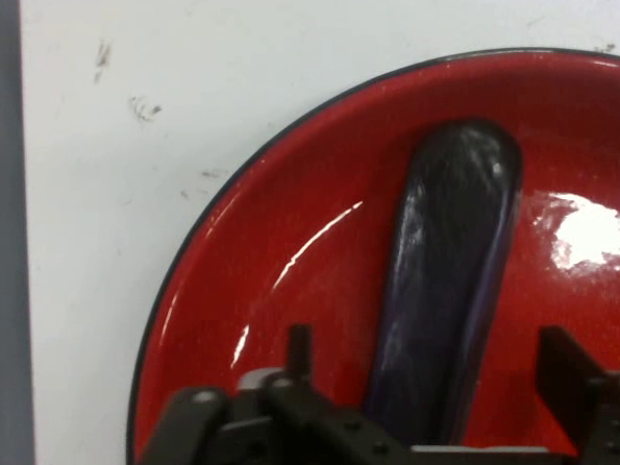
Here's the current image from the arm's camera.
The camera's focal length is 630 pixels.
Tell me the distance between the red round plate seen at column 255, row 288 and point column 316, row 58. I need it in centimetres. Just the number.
10.4

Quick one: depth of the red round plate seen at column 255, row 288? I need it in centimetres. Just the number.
23.9

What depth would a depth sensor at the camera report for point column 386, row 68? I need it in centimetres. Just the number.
26.4

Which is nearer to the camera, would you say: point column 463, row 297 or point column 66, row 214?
point column 463, row 297

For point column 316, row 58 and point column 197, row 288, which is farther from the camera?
point column 316, row 58

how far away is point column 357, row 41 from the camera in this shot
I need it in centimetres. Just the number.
27.1

